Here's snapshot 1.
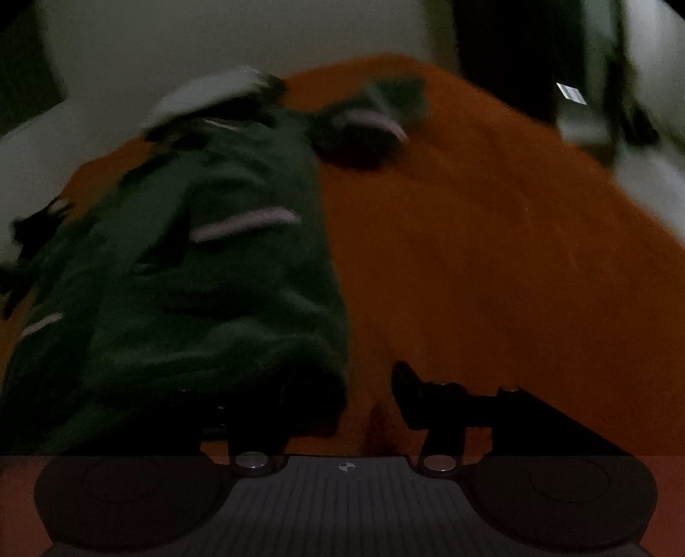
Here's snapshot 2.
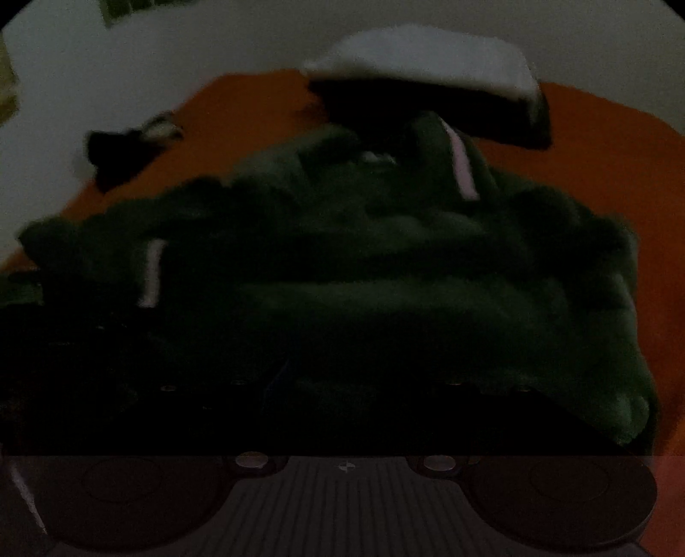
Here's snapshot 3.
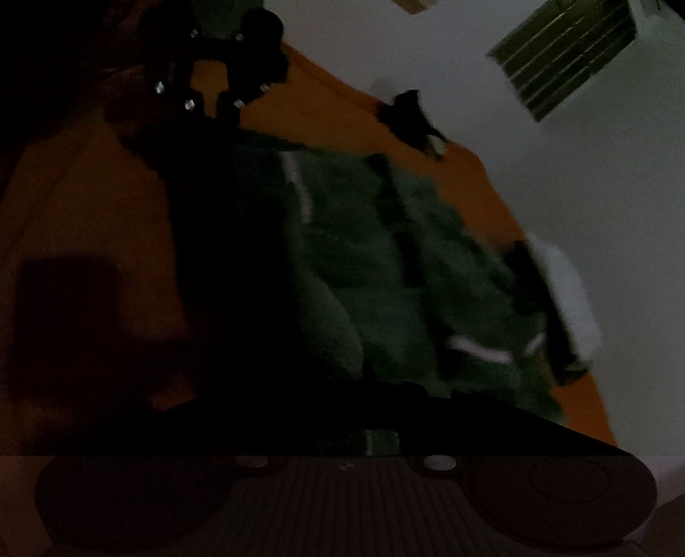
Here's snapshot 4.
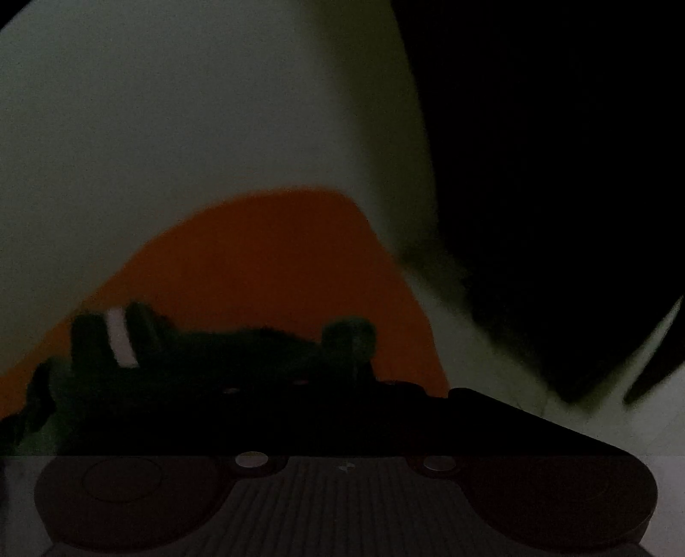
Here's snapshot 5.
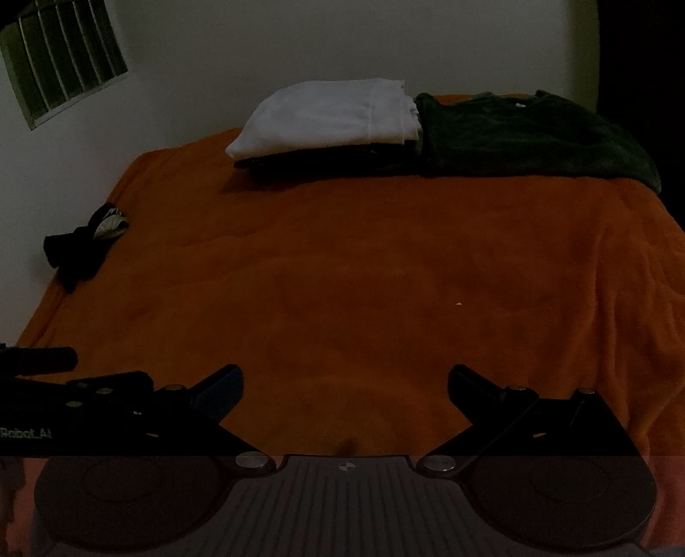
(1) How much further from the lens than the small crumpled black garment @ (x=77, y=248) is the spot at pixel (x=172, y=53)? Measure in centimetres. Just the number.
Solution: 21.6
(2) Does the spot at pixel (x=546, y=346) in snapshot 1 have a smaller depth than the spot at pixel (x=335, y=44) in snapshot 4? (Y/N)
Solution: Y
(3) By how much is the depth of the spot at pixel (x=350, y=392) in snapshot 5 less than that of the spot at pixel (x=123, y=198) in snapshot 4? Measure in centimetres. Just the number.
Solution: 14.8
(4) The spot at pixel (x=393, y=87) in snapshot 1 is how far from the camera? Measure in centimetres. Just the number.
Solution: 34.2
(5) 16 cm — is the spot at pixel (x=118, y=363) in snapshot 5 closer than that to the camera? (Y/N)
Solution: N
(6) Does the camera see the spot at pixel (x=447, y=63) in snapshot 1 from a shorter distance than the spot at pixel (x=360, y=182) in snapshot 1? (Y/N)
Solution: N
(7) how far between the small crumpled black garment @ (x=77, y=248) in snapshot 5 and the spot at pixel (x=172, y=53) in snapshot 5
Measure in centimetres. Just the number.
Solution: 80.9
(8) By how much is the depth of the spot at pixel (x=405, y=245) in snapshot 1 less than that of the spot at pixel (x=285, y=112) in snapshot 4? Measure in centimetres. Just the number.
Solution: 20.0
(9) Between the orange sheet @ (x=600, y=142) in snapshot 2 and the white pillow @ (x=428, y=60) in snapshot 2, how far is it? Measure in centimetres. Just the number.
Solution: 28.2
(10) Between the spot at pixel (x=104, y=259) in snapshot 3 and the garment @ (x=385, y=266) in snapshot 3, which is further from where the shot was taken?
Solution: garment @ (x=385, y=266) in snapshot 3
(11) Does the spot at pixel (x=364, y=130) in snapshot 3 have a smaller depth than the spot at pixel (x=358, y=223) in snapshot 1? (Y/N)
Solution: N
